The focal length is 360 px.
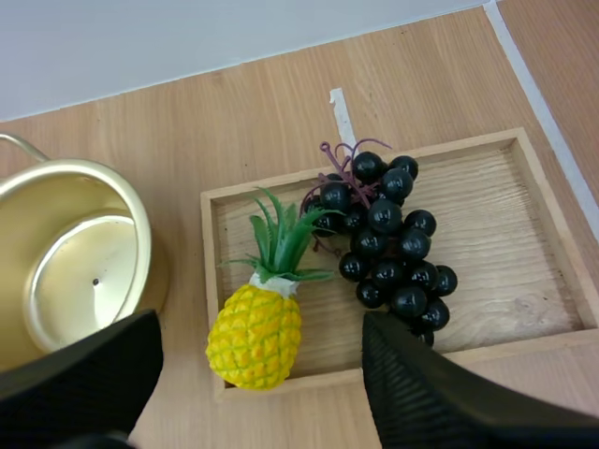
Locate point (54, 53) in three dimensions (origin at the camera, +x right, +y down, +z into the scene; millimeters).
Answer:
(-221, -156, 322)

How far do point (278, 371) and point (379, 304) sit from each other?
7.9 centimetres

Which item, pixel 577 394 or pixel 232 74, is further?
pixel 232 74

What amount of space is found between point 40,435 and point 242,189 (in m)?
0.24

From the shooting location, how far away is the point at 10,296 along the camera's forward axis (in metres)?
0.29

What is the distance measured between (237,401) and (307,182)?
0.17m

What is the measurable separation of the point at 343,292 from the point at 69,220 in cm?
24.6

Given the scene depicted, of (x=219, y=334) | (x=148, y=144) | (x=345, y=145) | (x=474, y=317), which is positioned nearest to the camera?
(x=219, y=334)

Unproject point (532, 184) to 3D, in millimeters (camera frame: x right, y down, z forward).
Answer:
(172, -33, 268)

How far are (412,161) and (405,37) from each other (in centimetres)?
17.6

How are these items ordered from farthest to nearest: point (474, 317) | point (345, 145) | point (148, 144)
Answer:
point (148, 144)
point (345, 145)
point (474, 317)

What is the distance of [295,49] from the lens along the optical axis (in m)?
0.36

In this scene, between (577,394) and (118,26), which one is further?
(118,26)

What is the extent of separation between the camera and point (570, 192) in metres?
0.28

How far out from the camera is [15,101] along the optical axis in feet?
1.20

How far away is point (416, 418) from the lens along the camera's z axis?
0.07 m

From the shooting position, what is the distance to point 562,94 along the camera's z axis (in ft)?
1.01

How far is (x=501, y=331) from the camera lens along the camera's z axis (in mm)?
248

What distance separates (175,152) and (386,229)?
22.2 cm

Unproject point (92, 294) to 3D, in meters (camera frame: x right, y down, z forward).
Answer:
(-0.177, 0.056, 0.304)

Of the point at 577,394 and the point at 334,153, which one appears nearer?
the point at 577,394

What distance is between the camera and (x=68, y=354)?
80 mm

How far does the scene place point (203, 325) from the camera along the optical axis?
0.29 meters
